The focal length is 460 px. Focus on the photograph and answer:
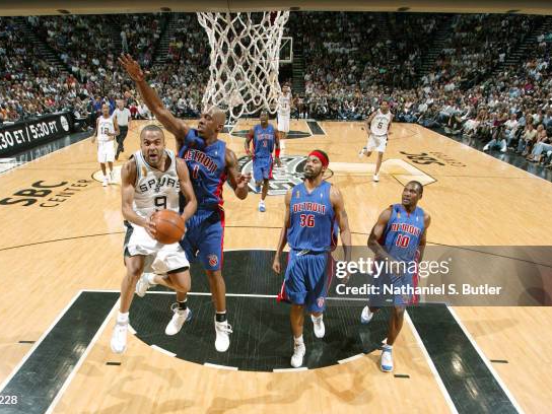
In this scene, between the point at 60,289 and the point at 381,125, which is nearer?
the point at 60,289

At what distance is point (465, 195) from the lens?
32.6 ft

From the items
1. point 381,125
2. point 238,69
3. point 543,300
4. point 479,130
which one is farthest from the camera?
point 479,130

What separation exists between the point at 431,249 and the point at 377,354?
3049mm

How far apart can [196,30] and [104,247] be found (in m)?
22.1

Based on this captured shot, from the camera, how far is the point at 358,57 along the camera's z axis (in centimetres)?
2660

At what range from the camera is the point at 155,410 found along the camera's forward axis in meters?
3.59

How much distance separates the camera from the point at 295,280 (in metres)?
3.89

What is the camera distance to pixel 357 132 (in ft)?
60.6

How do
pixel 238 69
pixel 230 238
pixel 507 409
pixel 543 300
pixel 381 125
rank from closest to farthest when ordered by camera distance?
1. pixel 507 409
2. pixel 543 300
3. pixel 230 238
4. pixel 381 125
5. pixel 238 69

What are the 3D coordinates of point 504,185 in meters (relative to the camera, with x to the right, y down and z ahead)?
(5.34, -0.51, 10.92)

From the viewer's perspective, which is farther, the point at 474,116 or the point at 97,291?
the point at 474,116

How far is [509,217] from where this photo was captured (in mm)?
8569

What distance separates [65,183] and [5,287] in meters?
5.16

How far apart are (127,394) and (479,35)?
85.7 ft

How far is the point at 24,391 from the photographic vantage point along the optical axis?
372 cm

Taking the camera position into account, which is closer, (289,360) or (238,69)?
(289,360)

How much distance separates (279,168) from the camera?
11.6 meters

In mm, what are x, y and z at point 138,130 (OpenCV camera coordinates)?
(-5364, -2987, 17986)

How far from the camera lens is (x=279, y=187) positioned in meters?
10.1

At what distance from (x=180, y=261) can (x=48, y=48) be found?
24596 millimetres

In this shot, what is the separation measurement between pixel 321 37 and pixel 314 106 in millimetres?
6810

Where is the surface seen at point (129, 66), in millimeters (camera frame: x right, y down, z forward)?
(-1042, -999, 3277)
